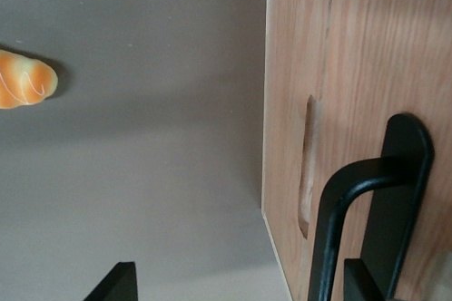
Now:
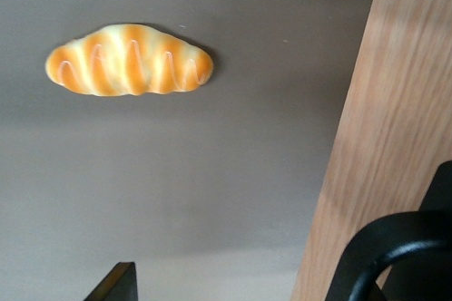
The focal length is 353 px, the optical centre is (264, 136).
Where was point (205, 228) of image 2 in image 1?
[105, 238]
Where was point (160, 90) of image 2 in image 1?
[0, 104]
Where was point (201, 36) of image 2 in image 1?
[42, 49]
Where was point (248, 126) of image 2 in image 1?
[118, 132]
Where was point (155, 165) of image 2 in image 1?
[34, 180]
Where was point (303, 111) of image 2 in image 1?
[171, 112]
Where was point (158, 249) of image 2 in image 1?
[63, 264]
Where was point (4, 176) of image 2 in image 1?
out of view
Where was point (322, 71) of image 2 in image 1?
[178, 70]
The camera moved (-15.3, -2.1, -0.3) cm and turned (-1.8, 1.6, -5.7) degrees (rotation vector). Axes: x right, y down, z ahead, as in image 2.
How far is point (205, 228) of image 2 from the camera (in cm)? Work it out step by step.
In image 1: (105, 238)
Lens distortion: small
Without the rotation = (105, 238) rotated by (1.8, -1.6, 5.7) degrees = (85, 211)
Parallax in x = 85 − 205 = -120 px
Pixels from centre = 85 − 264 = -179 px
Depth = (focal length × move right − pixels from centre × move ahead) / parallax = (353 × (-15.3) − (-179) × (-0.3)) / (-120) = (-5400.9 − 53.7) / (-120) = -5454.6 / (-120) = 45.5 cm
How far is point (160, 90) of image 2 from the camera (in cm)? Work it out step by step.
In image 1: (0, 104)
Lens distortion: small
Without the rotation = (0, 104) rotated by (1.8, -1.6, 5.7) degrees = (-12, 65)
Parallax in x = -12 − 160 = -172 px
Pixels from centre = -12 − 264 = -276 px
Depth = (focal length × move right − pixels from centre × move ahead) / parallax = (353 × (-15.3) − (-276) × (-0.3)) / (-172) = (-5400.9 − 82.8) / (-172) = -5483.7 / (-172) = 31.9 cm
